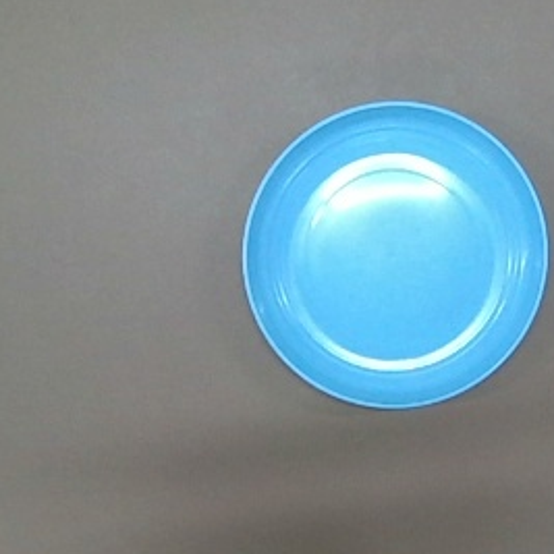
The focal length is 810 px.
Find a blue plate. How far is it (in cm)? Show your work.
Pixel: (395, 227)
Edges: (395, 102), (395, 407)
Size in pixels = 407 − 102 = 305 px
Physical size ≈ 19.9 cm
Depth = focal length × physical size / size in pixels = 810 × 19.9 / 305 = 52.8 cm
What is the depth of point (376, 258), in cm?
54.1
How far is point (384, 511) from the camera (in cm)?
57.0
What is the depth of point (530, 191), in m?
0.513
